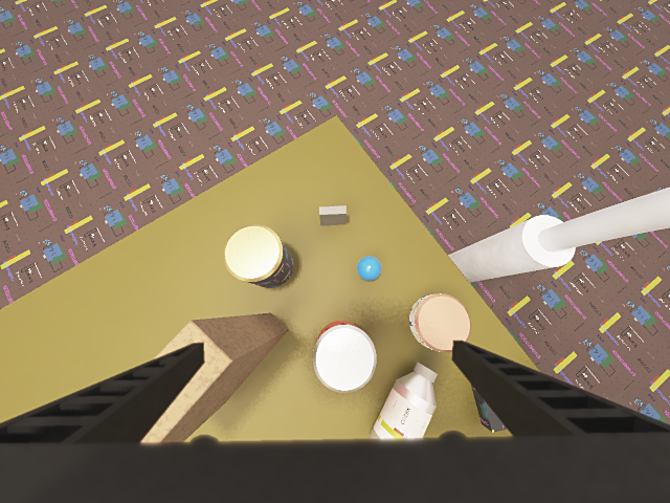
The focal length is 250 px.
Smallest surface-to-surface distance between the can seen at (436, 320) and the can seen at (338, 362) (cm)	8
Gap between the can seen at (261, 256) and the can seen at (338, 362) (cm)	9
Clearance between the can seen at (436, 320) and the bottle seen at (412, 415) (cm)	3
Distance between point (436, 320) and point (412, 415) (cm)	13
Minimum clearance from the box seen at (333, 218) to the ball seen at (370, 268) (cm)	7
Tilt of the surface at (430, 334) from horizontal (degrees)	1
